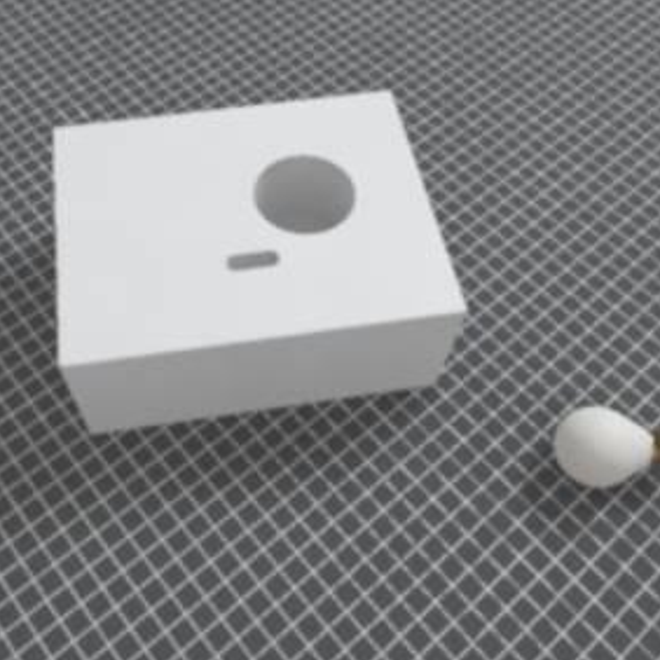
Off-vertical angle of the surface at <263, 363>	0°
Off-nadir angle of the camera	31°
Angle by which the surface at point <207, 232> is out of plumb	90°
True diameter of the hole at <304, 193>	4 cm
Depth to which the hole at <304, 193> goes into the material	3 cm
